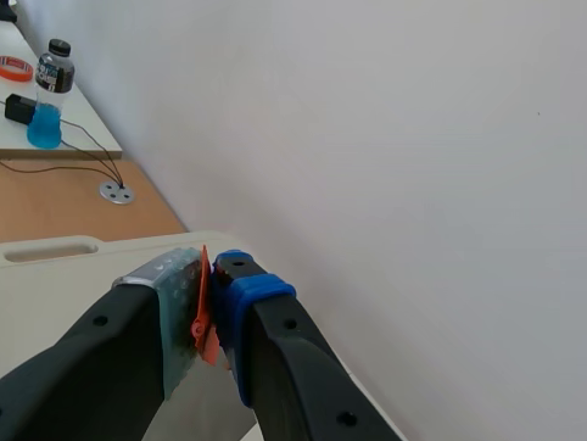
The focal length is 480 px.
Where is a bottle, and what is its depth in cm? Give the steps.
Position in the image: (55, 73)
Endpoints: (44, 148), (59, 41)
Size in the image = sqrt((59 - 44)^2 + (148 - 41)^2) = 108 px
Real size: about 22.4 cm
Depth = focal length * real size / size in the image = 480 * 22.4 / 108 = 99.6 cm
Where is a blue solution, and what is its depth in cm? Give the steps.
Position in the image: (44, 132)
Endpoints: (44, 104), (44, 148)
Size in the image = 148 - 104 = 44 px
Real size: about 9.0 cm
Depth = focal length * real size / size in the image = 480 * 9.0 / 44 = 98.2 cm
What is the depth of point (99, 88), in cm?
120.9
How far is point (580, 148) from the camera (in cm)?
49.9
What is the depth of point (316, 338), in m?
0.09
